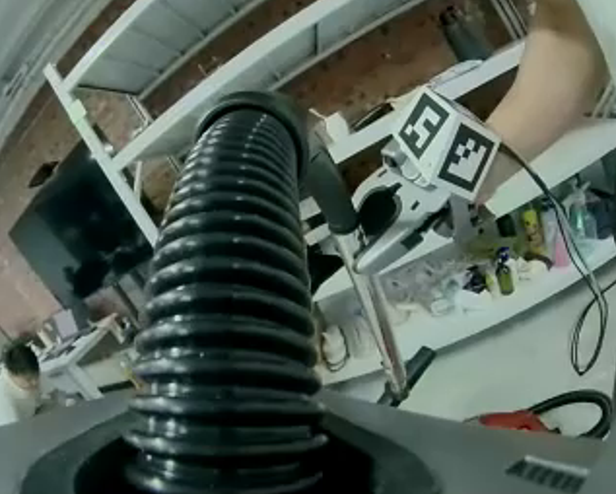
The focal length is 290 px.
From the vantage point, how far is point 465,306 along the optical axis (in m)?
1.234

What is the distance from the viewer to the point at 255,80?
3.854 ft

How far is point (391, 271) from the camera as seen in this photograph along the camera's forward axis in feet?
5.426

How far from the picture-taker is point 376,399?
127.2cm

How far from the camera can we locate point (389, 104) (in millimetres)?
1015

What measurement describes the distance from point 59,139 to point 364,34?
2.114 meters

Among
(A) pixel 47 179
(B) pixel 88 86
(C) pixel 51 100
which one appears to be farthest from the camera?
(C) pixel 51 100

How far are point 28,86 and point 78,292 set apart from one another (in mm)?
1547

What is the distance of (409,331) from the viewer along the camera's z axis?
1.311m

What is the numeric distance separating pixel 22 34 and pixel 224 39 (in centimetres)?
158.2

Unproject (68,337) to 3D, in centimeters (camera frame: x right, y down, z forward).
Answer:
(-184.6, 75.9, 176.9)

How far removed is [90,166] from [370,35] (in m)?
1.586

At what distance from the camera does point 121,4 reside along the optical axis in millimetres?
1265

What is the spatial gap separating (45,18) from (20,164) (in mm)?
1202

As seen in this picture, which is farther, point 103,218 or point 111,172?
point 103,218

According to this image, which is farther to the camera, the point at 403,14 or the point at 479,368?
the point at 403,14

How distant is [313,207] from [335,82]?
2.258 feet

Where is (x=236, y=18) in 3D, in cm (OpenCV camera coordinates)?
(-30.2, -118.9, 126.3)

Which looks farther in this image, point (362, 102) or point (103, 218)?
point (362, 102)

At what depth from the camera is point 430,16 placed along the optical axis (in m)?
1.322

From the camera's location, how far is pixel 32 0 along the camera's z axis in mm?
993

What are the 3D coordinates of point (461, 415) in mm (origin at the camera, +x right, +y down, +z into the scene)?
(604, 615, 1026)

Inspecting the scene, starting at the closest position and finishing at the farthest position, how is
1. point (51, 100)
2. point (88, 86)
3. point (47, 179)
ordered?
point (88, 86) → point (47, 179) → point (51, 100)
